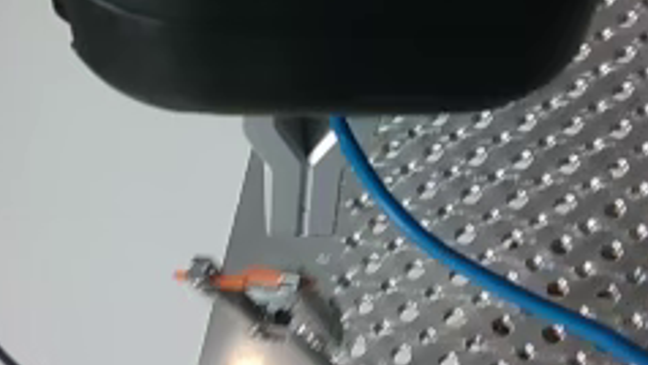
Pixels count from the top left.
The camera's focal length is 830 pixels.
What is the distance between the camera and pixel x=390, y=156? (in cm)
About 41.0 cm.
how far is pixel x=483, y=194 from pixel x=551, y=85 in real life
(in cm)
About 6.5 cm.
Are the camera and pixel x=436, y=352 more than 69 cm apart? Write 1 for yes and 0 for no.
0
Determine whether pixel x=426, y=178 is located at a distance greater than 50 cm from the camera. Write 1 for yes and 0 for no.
0
